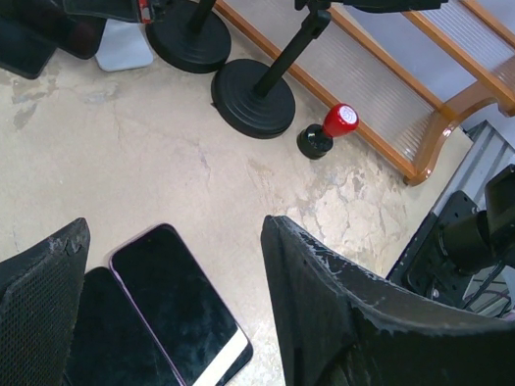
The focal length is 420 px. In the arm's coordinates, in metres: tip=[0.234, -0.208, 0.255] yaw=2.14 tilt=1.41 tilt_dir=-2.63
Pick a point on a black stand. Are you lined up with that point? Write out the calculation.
Black stand: at (189, 38)
Going straight down, the gripper lands at: (89, 336)
Gap right in the image: about 0.068 m
Gap up in the image: about 0.341 m
Image right, in the arm's axes = (cos(yaw), sin(yaw)) = (cos(2.14), sin(2.14)) = (-0.539, 0.842)
Image up, in the arm's axes = (-sin(yaw), cos(yaw)) = (-0.842, -0.539)
Move = gap right * image right + gap up * image up = 0.068 * (-0.539, 0.842) + 0.341 * (-0.842, -0.539) = (-0.324, -0.127) m
Goal = tip + move = (0.234, -0.208) + (-0.324, -0.127) = (-0.090, -0.335) m
Length of the move = sqrt((-0.324)^2 + (-0.127)^2) = 0.348 m
Lined up (within 0.02 m)? 0.348 >= 0.02, so no
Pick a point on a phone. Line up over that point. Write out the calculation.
Phone: at (170, 290)
Going straight down, the gripper lands at: (89, 336)
Gap right in the image: about 0.064 m
Gap up in the image: about 0.040 m
Image right, in the arm's axes = (cos(yaw), sin(yaw)) = (cos(2.14), sin(2.14)) = (-0.539, 0.842)
Image up, in the arm's axes = (-sin(yaw), cos(yaw)) = (-0.842, -0.539)
Move = gap right * image right + gap up * image up = 0.064 * (-0.539, 0.842) + 0.040 * (-0.842, -0.539) = (-0.068, 0.032) m
Goal = tip + move = (0.234, -0.208) + (-0.068, 0.032) = (0.166, -0.176) m
Length of the move = sqrt((-0.068)^2 + 0.032^2) = 0.075 m
Lined up before the move (within 0.02 m)? 0.075 >= 0.02, so no
